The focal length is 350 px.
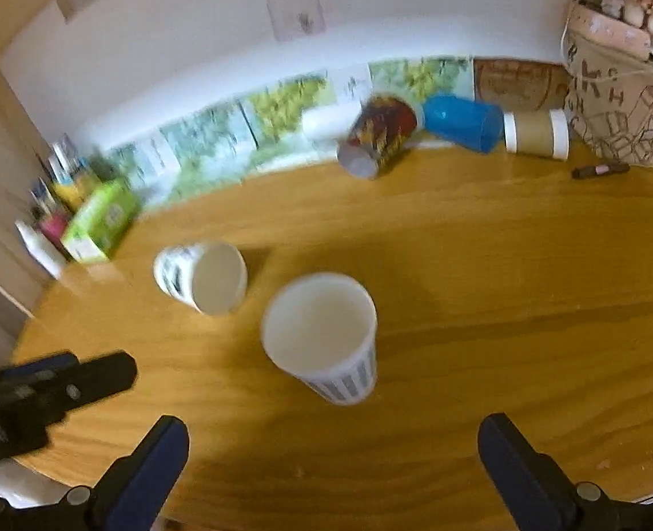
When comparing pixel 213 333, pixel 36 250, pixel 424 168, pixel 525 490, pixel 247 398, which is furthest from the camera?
pixel 36 250

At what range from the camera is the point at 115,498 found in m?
0.060

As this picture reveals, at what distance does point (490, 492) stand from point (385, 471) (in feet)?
0.260

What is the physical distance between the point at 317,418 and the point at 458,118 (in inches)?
15.70

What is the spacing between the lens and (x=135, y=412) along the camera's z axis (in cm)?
30.0

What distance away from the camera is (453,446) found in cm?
21.8

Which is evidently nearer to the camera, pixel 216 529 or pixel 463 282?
pixel 216 529

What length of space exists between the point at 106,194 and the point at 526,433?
0.652m

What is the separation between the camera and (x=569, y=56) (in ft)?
1.190

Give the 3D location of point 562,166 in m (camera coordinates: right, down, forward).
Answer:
(0.311, -0.144, 0.384)

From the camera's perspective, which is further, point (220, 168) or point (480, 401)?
point (220, 168)

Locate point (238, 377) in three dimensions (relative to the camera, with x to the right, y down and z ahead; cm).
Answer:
(-8.0, 9.9, 30.0)

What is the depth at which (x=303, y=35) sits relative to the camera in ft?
1.424

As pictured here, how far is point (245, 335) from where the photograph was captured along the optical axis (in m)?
0.329

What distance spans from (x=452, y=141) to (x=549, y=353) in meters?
0.325

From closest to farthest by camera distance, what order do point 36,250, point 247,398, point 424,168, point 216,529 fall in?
point 216,529 < point 247,398 < point 424,168 < point 36,250

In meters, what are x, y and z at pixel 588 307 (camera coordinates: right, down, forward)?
(0.238, 0.029, 0.256)

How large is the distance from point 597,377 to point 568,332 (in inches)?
1.89

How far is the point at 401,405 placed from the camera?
0.819ft

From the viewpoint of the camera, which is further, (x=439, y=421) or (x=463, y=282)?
(x=463, y=282)

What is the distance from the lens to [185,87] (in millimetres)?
493

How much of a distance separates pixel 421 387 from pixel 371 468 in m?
0.074

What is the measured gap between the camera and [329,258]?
1.202 ft
